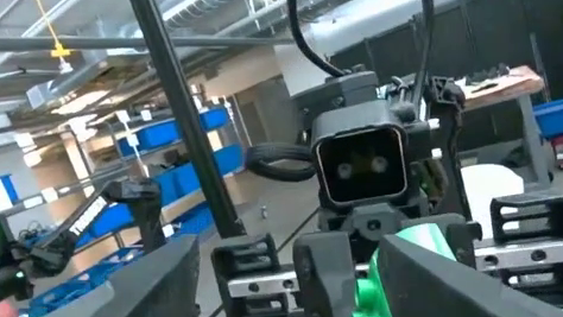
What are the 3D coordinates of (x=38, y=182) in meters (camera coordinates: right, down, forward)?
(-2.775, 0.268, 4.178)

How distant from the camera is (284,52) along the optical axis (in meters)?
4.785

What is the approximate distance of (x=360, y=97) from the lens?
23.0cm

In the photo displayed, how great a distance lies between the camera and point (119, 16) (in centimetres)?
391.0

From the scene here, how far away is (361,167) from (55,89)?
4.838 m

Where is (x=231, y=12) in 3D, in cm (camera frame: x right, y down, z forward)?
(-60.9, -172.6, 462.4)

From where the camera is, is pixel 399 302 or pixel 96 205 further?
pixel 96 205

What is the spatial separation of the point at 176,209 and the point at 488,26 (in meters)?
3.264

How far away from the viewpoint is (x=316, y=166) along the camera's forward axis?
0.669 feet

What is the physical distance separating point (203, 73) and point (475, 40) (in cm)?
295.5

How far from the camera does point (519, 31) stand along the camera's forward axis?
3415 millimetres

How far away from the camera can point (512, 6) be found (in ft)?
11.202

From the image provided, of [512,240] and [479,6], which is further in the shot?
[479,6]

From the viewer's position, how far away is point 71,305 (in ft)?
0.195

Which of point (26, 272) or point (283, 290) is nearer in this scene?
point (283, 290)

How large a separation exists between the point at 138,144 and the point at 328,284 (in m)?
3.765

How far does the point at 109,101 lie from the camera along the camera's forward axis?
452.5 cm
